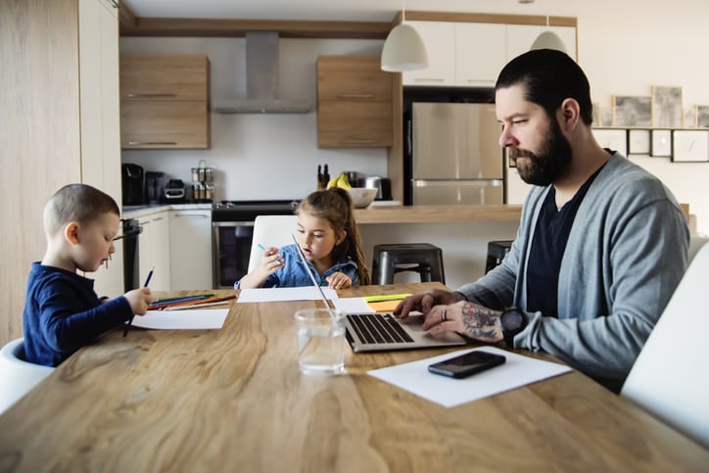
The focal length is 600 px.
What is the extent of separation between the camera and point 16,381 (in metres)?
1.11

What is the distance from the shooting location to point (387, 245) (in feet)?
11.7

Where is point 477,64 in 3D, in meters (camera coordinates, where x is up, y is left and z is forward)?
(1.53, -1.09, 5.30)

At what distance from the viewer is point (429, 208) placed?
3500mm

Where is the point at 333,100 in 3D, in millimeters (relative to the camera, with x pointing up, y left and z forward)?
(1226, 190, 5383)

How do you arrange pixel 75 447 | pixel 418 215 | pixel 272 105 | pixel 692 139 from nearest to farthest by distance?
pixel 75 447 → pixel 418 215 → pixel 272 105 → pixel 692 139

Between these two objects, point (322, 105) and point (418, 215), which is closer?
point (418, 215)

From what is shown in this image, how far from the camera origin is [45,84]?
2754 millimetres

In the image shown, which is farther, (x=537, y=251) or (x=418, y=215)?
(x=418, y=215)

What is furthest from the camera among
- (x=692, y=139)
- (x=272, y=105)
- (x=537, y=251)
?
(x=692, y=139)

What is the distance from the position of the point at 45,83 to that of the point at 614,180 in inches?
100

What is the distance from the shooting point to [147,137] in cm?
524

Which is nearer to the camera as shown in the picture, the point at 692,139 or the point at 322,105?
the point at 322,105

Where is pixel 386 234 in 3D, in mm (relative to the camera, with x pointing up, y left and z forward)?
(12, -197, 3707)

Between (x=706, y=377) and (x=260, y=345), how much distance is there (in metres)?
0.70

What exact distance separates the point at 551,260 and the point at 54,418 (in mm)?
1106

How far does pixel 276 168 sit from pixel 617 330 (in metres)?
4.95

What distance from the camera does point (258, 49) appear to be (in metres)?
5.40

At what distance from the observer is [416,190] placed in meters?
5.25

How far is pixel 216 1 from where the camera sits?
4.79 metres

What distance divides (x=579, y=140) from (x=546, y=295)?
0.37m

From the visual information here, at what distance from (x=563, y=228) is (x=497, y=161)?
4043 millimetres

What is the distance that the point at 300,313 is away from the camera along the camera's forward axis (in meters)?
0.97
